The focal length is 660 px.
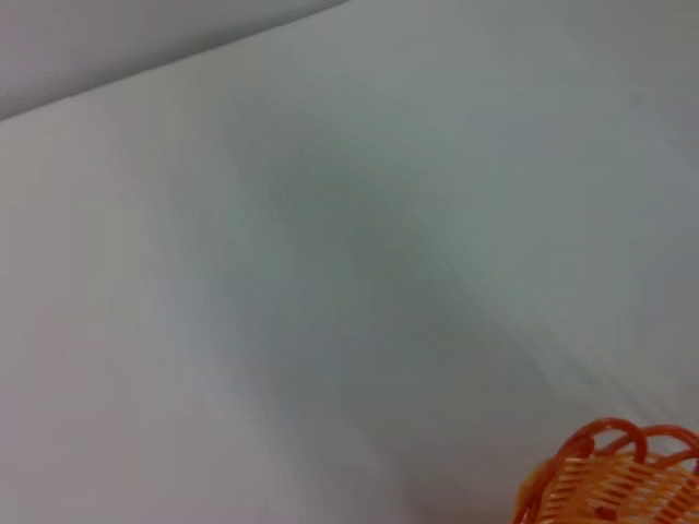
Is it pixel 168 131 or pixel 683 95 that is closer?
pixel 168 131

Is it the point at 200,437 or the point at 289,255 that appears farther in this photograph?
the point at 289,255

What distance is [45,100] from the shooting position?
0.318 metres

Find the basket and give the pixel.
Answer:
(612, 479)

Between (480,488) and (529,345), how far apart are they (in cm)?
7.1

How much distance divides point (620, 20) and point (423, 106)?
172 millimetres

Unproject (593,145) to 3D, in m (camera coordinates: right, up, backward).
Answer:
(0.140, 0.067, -0.373)

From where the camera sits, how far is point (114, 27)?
0.983ft

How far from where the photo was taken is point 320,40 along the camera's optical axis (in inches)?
14.36

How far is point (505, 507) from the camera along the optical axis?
263 mm

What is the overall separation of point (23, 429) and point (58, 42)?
0.164 m

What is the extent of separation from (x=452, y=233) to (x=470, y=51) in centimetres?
12.8

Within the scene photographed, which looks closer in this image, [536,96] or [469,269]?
[469,269]

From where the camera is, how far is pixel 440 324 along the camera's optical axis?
297 mm

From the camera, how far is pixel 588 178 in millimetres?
360

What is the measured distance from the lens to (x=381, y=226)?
1.033 feet

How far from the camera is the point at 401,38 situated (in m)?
0.380

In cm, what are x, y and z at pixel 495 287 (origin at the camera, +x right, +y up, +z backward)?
(7.2, -1.1, -31.3)
